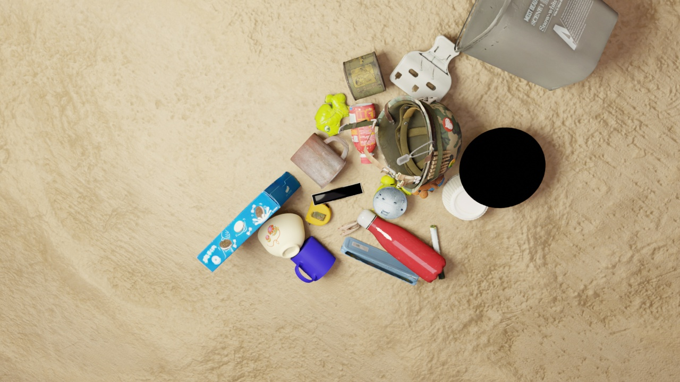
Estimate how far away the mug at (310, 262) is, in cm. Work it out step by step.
Edge pixels: (297, 276), (326, 247)
Physical span ~ 10.1 cm
Span in the image = sqrt((326 - 297)**2 + (276 - 247)**2) = 41 px
Focal length ~ 490 px
Distance from the camera = focal length * physical span / span in the image = 490 * 10.1 / 41 = 120.7 cm
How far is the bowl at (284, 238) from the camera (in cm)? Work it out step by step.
Edge pixels: (257, 235), (305, 235)
Physical span ~ 11.7 cm
Span in the image = 305 - 257 = 48 px
Distance from the camera = focal length * physical span / span in the image = 490 * 11.7 / 48 = 119.4 cm
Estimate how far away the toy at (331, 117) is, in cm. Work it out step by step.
Edge pixels: (343, 93), (321, 131)
Physical span ~ 10.2 cm
Span in the image = sqrt((343 - 321)**2 + (131 - 93)**2) = 44 px
Distance from the camera = focal length * physical span / span in the image = 490 * 10.2 / 44 = 113.6 cm
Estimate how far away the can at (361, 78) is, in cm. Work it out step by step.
Edge pixels: (358, 57), (370, 96)
Physical span ~ 9.0 cm
Span in the image = sqrt((370 - 358)**2 + (96 - 57)**2) = 41 px
Distance from the camera = focal length * physical span / span in the image = 490 * 9.0 / 41 = 107.6 cm
